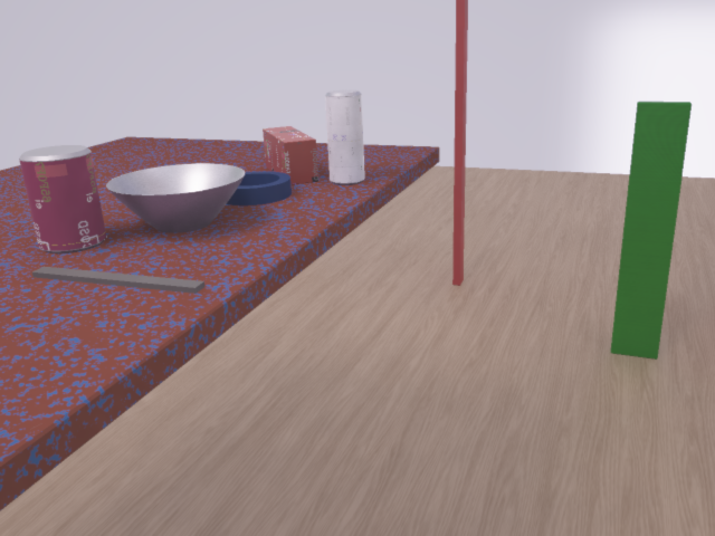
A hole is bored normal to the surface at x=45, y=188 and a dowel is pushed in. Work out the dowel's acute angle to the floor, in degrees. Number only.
0
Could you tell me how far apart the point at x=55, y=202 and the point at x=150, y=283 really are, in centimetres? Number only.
18
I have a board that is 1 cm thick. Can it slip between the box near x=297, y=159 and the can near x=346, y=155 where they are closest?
yep
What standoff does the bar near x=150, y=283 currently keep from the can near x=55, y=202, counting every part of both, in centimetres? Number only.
5
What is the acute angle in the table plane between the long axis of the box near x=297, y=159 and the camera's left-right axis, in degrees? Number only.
70
